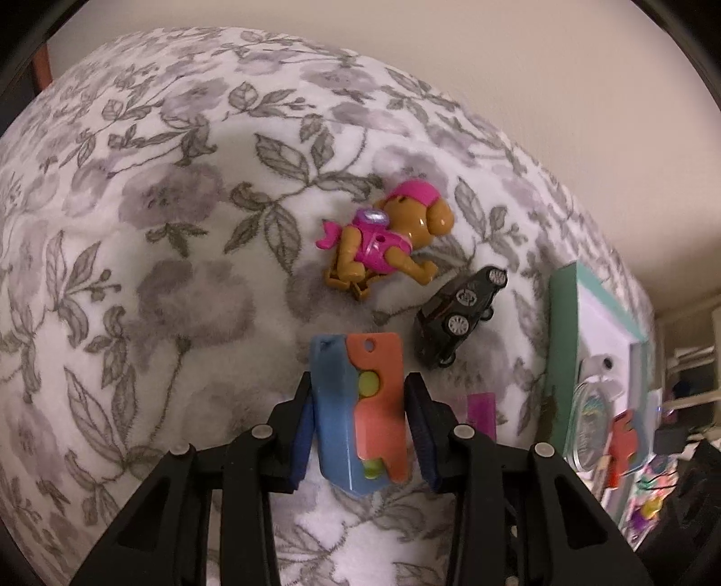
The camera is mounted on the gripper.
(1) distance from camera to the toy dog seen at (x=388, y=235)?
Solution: 133 millimetres
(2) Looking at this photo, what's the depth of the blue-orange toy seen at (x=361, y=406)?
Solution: 103 millimetres
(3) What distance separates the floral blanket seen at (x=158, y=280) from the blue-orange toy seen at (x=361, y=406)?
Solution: 119 millimetres
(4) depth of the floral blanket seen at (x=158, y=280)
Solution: 116 millimetres
